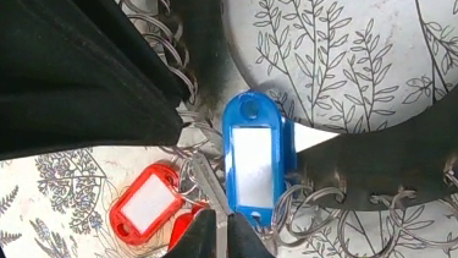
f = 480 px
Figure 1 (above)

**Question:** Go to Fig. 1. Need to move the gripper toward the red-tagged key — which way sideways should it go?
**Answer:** left

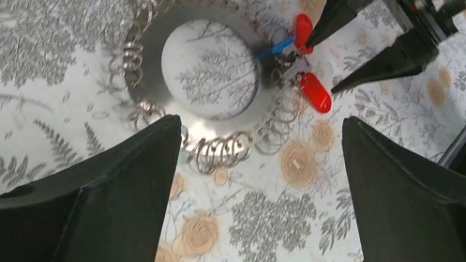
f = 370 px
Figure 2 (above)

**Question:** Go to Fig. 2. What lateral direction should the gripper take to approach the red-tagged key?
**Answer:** right

